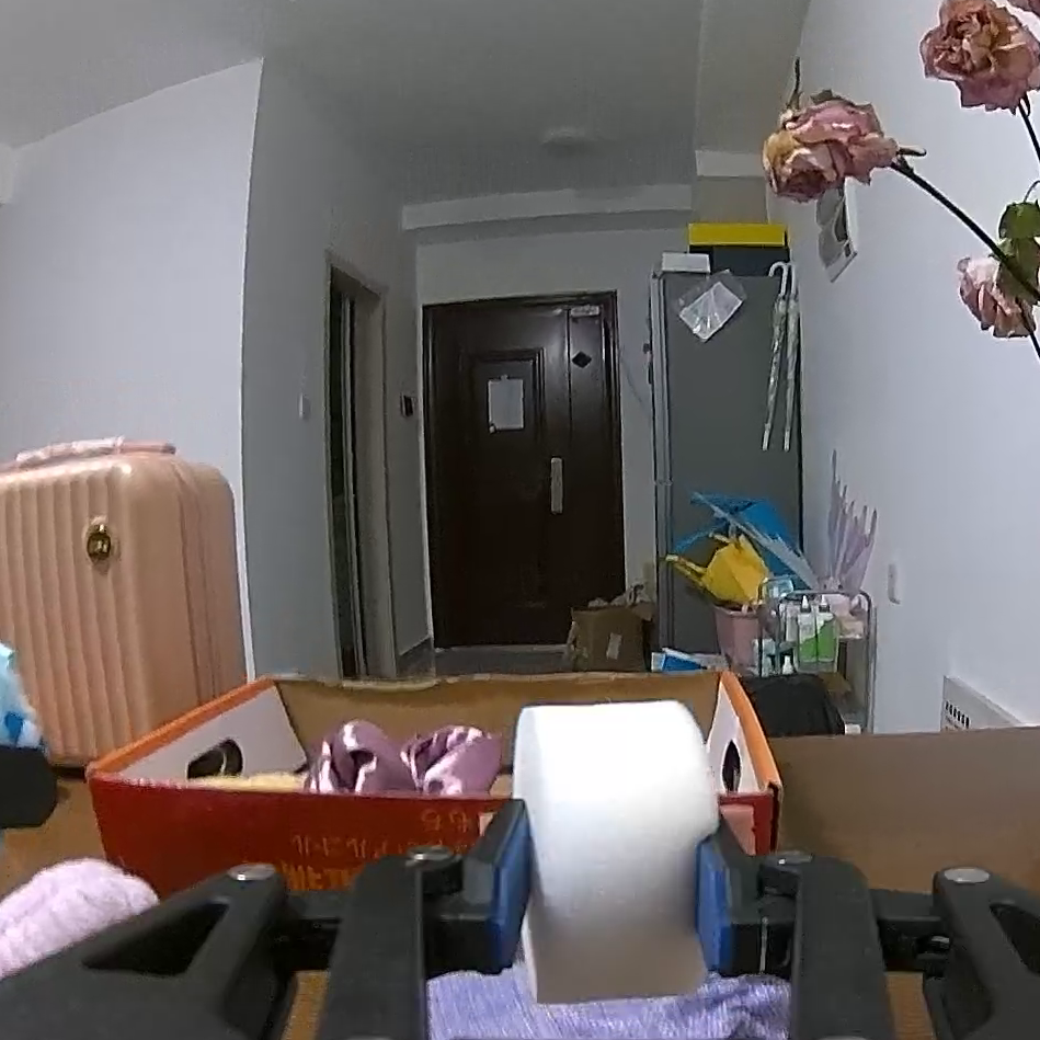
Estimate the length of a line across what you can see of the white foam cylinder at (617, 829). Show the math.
Real size ≈ 4.9 cm
Edges: (610, 703), (628, 998)
Apparent size = sqrt((628 - 610)^2 + (998 - 703)^2) = 296 px
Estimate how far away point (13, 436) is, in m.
2.576
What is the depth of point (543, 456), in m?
4.750
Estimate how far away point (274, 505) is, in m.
2.883
